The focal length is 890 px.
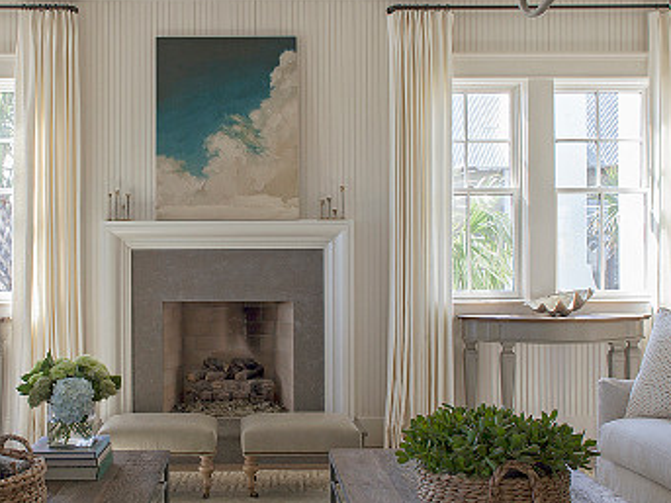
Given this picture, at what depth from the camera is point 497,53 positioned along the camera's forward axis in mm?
5864

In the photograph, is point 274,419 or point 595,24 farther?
point 595,24

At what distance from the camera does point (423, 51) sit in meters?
5.68

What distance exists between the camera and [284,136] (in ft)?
18.3

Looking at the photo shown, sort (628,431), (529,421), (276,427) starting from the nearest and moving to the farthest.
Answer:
(529,421) < (628,431) < (276,427)

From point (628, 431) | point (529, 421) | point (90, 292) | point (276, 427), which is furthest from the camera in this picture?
point (90, 292)

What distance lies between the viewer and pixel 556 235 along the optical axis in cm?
602

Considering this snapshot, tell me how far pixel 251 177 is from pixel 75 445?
111 inches

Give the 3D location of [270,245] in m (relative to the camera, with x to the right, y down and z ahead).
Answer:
(-0.40, -0.03, 5.46)

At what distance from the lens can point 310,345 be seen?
5511mm

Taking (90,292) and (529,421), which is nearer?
(529,421)

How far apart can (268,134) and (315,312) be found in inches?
45.1

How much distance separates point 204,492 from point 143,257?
5.21ft

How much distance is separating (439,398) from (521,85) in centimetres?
208

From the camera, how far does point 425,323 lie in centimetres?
559

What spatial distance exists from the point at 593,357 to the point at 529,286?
61cm

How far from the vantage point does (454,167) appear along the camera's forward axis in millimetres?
5993

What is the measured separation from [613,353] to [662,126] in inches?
57.4

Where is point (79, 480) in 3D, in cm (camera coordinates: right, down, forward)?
(-87, 78, 292)

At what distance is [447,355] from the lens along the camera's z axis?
561 centimetres

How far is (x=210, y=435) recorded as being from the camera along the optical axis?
4.57 metres

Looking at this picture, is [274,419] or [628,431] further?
[274,419]

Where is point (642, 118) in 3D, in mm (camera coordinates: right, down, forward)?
(1958, -853, 6108)
